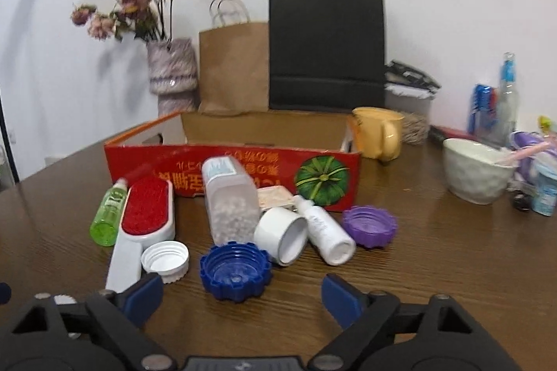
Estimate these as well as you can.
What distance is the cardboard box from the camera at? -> 29.6 centimeters
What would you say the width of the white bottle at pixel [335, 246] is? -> 2.7 centimeters
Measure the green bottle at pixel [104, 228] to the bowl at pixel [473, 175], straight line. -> 44.8 centimeters
